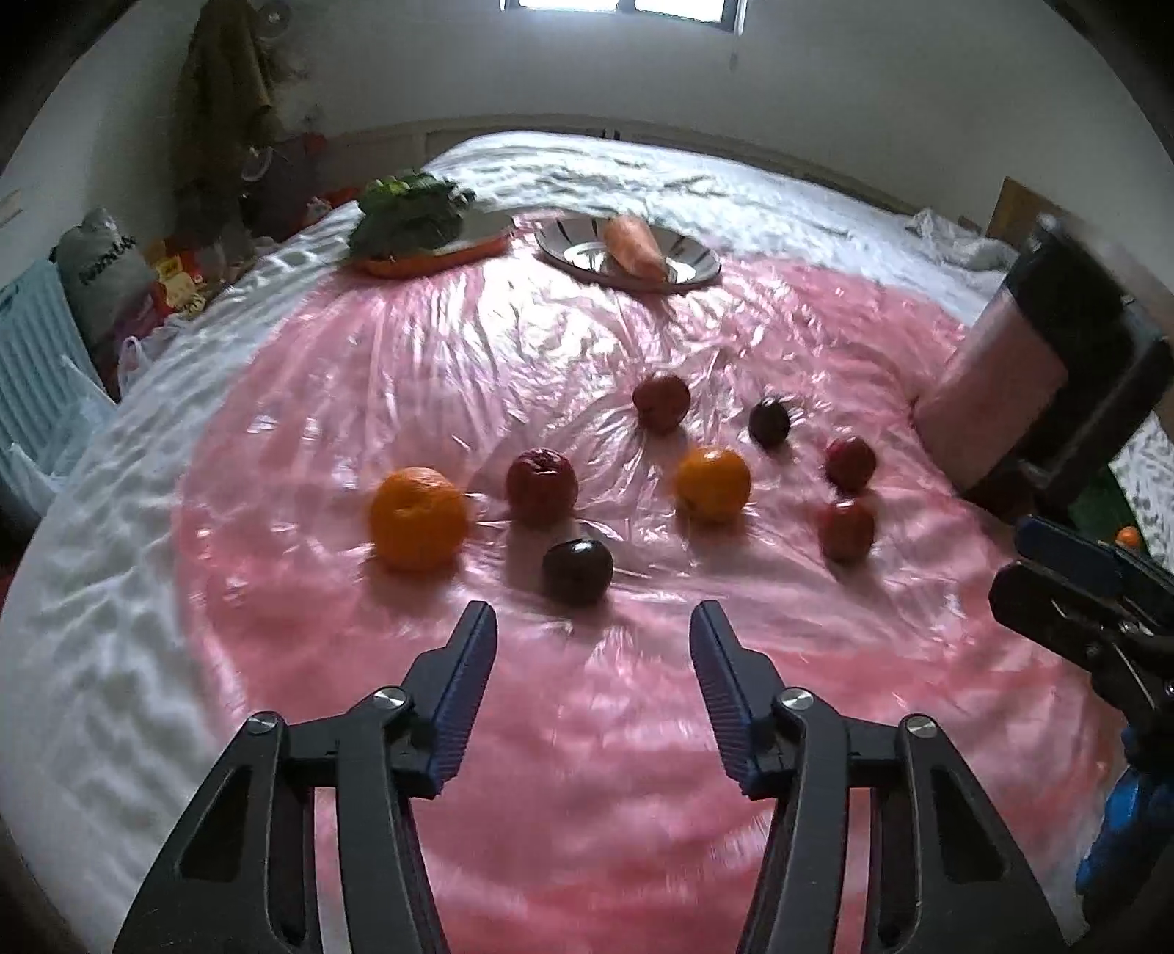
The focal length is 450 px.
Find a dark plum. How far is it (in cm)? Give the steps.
Pixel: (578, 571)
Endpoints: (541, 572), (613, 572)
Size in pixels = 613 − 541 = 72 px
Physical size ≈ 2.9 cm
Depth = focal length × physical size ÷ size in pixels = 450 × 2.9 ÷ 72 = 18.1 cm
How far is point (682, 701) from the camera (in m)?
0.15
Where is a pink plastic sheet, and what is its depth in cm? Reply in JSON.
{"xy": [412, 367], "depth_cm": 25.0}
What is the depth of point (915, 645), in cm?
16.1
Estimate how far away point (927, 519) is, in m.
0.22
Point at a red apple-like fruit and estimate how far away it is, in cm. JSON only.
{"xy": [541, 484], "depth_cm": 19.4}
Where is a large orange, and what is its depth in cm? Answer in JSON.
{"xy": [417, 519], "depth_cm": 17.2}
